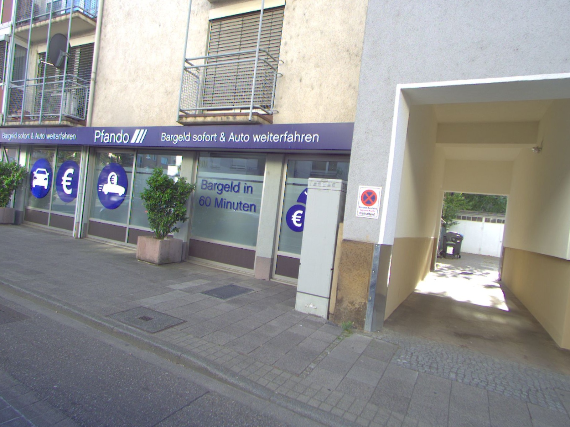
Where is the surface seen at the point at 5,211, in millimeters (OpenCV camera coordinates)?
(-8539, -66, 10520)

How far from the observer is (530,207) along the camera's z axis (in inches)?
334

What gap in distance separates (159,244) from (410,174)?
495 cm

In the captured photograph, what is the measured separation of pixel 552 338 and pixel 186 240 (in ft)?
22.7

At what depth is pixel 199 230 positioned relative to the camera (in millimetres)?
8084

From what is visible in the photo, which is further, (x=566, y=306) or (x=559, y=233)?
(x=559, y=233)

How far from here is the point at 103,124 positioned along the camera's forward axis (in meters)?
9.34

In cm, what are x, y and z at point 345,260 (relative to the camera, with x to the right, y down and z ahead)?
(81, 61, 472)

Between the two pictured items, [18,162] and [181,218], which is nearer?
[181,218]

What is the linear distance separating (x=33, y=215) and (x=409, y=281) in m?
11.0

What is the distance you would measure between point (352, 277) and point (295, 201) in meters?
2.45

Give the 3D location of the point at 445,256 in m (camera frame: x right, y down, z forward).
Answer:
(8.99, 2.32, 19.92)

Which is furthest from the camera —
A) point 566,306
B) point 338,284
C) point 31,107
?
point 31,107

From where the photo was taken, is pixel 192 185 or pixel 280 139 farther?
pixel 192 185

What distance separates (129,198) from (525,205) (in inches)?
401

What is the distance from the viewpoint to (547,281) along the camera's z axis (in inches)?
251

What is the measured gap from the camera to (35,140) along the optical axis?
9.95m

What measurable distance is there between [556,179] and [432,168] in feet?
10.3

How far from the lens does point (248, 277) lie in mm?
7062

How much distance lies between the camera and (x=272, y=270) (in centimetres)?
690

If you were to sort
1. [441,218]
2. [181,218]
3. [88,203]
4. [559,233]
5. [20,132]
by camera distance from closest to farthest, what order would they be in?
[559,233], [181,218], [88,203], [20,132], [441,218]

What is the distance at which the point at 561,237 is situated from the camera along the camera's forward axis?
5522 millimetres

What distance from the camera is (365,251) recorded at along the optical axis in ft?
15.1
